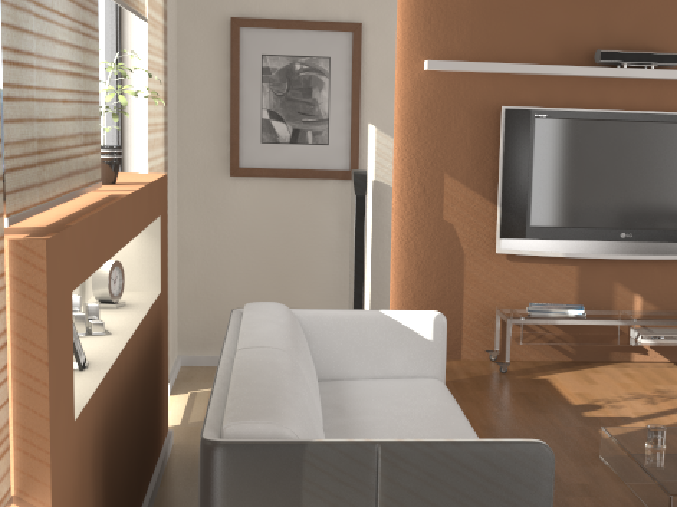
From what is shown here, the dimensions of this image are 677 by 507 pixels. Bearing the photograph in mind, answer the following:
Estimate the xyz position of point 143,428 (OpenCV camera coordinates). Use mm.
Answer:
(-703, 635, 4655)

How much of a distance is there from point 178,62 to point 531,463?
15.1 feet

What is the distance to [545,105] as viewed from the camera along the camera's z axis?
770 centimetres

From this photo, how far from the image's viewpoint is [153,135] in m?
5.82

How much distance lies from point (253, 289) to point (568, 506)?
3.07m

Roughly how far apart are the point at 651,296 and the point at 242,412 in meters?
5.03

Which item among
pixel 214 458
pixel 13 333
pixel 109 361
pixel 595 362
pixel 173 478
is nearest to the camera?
pixel 13 333

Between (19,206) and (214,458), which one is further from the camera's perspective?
(214,458)

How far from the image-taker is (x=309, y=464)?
10.6 feet

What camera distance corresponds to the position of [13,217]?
2791mm

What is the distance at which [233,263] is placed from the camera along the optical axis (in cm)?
747

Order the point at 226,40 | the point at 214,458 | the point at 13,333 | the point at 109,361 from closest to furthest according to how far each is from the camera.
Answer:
the point at 13,333
the point at 214,458
the point at 109,361
the point at 226,40

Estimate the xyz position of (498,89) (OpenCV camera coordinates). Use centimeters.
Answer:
(96, -98, 768)

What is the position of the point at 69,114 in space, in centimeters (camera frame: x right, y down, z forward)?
(-72, -37, 354)

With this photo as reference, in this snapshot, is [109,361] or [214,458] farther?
[109,361]

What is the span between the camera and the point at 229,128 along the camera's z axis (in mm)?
7382

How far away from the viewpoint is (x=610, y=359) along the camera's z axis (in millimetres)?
7884

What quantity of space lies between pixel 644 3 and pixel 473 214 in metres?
1.63

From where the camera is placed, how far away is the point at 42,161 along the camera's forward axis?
3142 millimetres

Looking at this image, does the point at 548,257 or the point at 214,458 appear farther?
the point at 548,257

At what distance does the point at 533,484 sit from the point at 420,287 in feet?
14.9

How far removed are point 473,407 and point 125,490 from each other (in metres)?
2.77

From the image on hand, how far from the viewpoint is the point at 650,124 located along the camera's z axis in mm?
7642
